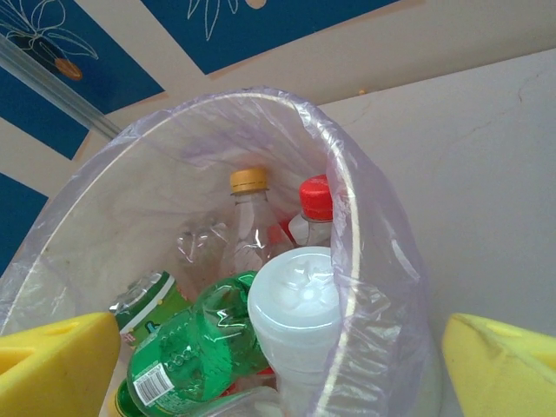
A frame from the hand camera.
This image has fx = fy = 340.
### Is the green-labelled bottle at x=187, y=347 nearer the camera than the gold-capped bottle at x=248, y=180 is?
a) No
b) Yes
b

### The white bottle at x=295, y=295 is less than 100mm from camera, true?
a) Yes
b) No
b

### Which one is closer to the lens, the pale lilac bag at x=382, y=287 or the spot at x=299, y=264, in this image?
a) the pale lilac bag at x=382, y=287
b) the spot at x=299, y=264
a

